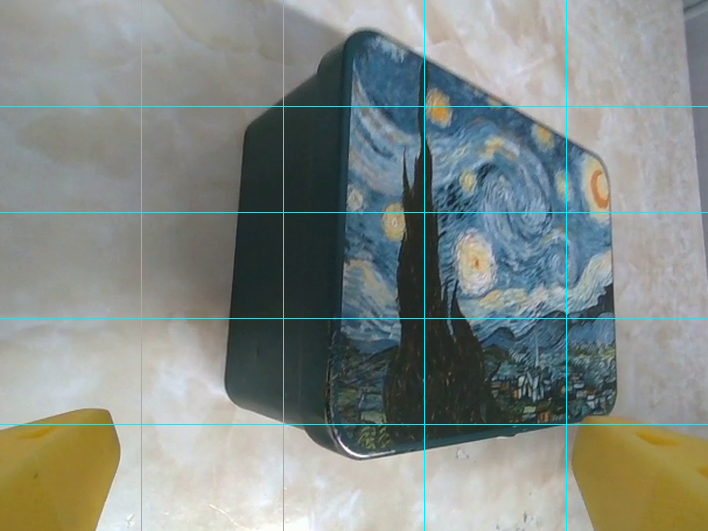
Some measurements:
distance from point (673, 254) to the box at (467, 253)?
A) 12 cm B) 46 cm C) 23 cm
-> B
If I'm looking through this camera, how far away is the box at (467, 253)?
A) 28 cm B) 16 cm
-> B
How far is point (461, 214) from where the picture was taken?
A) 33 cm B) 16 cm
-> B
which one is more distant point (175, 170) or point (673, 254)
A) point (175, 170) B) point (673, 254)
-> B
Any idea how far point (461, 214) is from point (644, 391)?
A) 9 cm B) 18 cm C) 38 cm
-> C
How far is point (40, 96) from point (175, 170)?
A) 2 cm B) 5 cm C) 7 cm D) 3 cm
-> B
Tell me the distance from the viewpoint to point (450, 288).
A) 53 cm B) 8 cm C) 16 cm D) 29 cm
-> C
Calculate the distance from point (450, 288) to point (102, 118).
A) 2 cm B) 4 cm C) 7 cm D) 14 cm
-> D
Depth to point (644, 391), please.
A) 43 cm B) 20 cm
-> A
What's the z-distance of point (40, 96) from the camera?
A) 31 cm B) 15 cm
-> B
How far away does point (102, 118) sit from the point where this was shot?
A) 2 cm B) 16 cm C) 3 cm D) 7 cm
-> B
